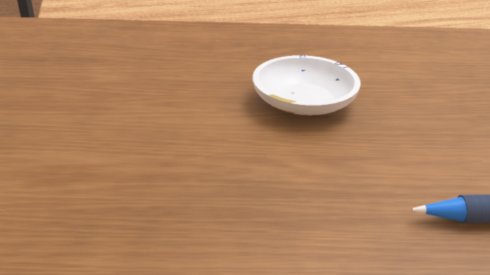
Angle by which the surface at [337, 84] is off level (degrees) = 37
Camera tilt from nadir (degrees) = 56
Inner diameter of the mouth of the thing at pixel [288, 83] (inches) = 3
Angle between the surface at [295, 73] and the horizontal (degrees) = 38
